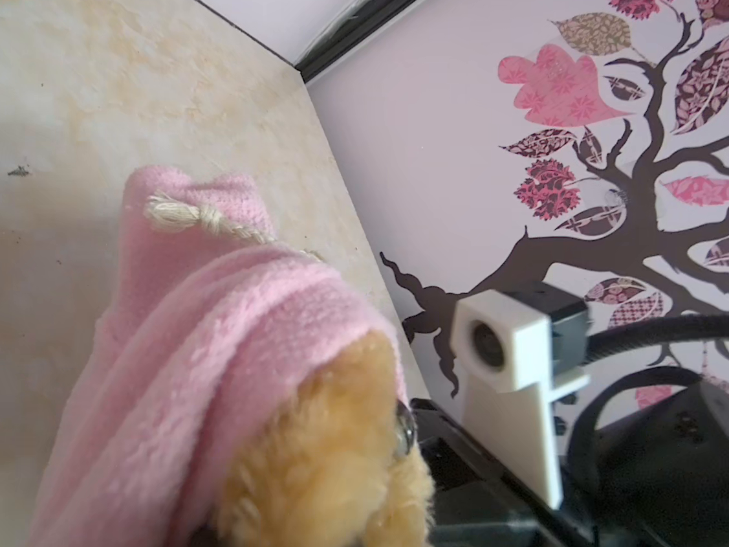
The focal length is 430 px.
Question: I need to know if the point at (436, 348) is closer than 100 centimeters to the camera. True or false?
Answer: True.

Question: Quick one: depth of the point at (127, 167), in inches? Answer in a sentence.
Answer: The point at (127, 167) is at a depth of 12.3 inches.

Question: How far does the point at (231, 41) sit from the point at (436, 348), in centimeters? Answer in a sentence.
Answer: The real-world distance between the point at (436, 348) and the point at (231, 41) is approximately 57.3 centimeters.

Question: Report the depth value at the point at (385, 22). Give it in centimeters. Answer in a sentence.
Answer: The depth of the point at (385, 22) is 79.9 centimeters.

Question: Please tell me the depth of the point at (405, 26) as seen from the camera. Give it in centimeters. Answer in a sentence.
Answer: Along the camera's viewing axis, the point at (405, 26) is 79.2 centimeters out.

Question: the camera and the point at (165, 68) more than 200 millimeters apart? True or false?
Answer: True.

